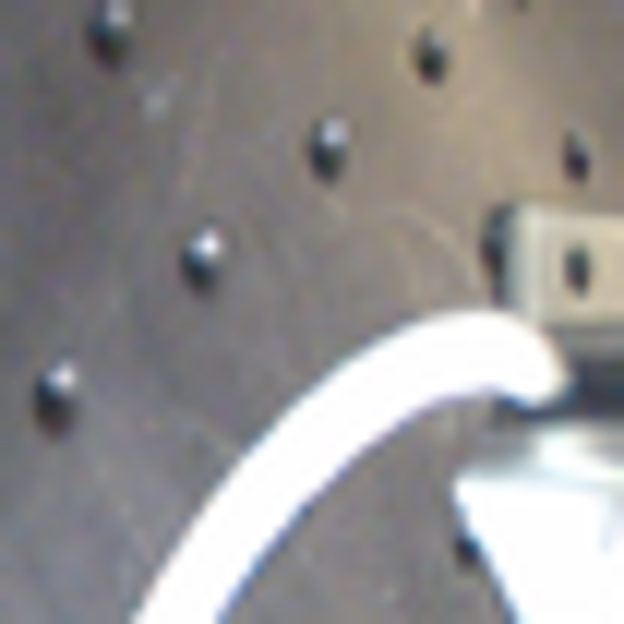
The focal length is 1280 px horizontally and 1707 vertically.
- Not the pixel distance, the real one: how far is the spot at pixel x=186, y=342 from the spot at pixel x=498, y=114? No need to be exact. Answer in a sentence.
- The distance is about 6 cm.
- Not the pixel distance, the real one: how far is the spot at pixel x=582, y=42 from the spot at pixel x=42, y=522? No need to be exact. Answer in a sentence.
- The distance is about 12 cm.
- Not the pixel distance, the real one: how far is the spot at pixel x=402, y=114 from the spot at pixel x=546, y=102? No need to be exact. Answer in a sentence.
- The distance is about 3 cm.
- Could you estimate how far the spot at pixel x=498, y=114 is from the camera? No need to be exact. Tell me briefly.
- 20 cm.
